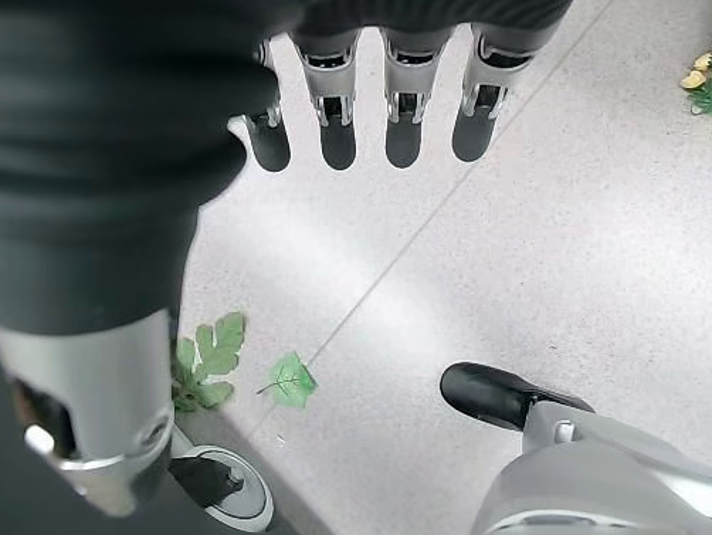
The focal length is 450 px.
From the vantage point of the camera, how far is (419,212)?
637mm

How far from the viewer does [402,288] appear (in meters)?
0.63

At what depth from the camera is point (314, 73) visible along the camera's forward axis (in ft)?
0.47

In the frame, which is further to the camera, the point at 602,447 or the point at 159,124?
the point at 602,447

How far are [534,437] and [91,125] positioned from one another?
1.657 feet

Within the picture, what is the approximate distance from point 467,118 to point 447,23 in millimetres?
69

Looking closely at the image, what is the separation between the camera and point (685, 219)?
21.79 inches

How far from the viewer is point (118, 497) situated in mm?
85

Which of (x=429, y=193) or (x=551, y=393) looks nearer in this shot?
(x=551, y=393)

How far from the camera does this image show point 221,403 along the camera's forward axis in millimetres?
658

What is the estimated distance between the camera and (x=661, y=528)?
21.3cm

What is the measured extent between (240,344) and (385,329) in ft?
0.72

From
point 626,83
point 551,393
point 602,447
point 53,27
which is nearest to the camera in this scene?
point 53,27

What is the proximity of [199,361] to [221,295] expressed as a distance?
0.10m

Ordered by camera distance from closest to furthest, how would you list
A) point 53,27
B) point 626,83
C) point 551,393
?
point 53,27
point 551,393
point 626,83

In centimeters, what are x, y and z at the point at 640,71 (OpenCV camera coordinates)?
(36.6, -25.3, 59.3)

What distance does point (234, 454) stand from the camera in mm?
615

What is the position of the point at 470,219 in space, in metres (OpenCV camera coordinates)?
(0.156, -0.066, 0.618)

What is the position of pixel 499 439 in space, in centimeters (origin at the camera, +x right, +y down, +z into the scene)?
(17.9, 21.4, 56.4)

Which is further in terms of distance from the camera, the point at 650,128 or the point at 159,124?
the point at 650,128

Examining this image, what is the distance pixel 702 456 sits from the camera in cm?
50.8

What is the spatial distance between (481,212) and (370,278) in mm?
177

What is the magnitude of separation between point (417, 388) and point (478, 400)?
0.08m
